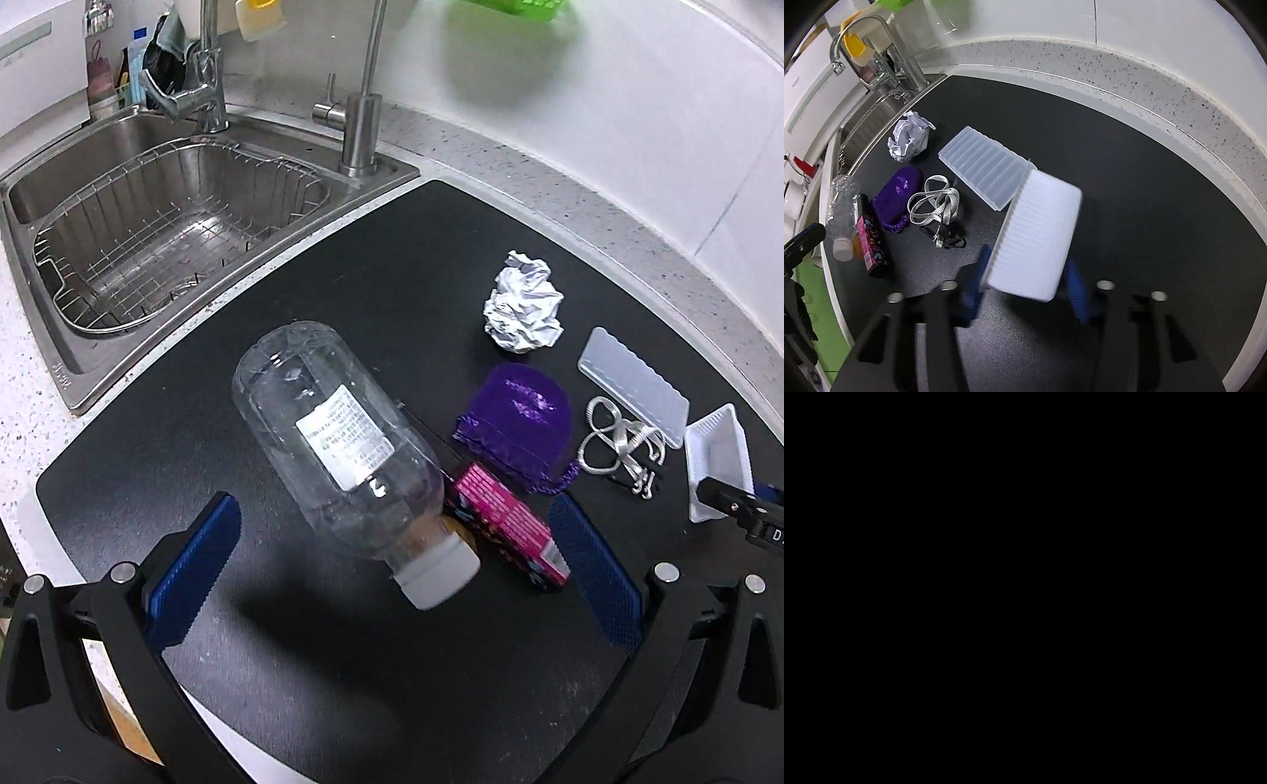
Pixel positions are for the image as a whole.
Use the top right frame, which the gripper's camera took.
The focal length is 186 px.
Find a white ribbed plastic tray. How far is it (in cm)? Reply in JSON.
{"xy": [1037, 238], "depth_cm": 9.4}
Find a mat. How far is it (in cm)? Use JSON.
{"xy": [1146, 211], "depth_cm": 13.1}
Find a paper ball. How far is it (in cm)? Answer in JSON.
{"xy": [907, 141], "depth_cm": 17.9}
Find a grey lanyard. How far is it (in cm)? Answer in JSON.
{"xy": [934, 202], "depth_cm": 17.1}
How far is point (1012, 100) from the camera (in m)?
0.216
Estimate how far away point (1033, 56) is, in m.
0.216
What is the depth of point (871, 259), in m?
0.135
